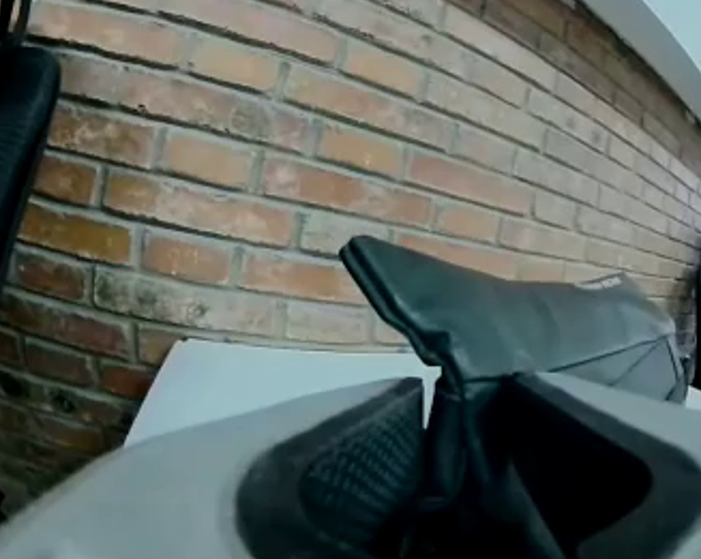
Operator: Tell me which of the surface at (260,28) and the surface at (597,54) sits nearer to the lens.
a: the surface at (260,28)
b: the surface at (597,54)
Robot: a
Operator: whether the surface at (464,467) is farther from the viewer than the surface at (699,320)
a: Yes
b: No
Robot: b
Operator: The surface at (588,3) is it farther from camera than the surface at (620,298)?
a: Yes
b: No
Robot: a
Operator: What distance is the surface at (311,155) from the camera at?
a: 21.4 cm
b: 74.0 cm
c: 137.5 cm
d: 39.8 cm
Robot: d
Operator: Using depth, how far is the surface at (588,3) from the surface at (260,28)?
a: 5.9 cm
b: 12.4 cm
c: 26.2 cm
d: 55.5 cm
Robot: d
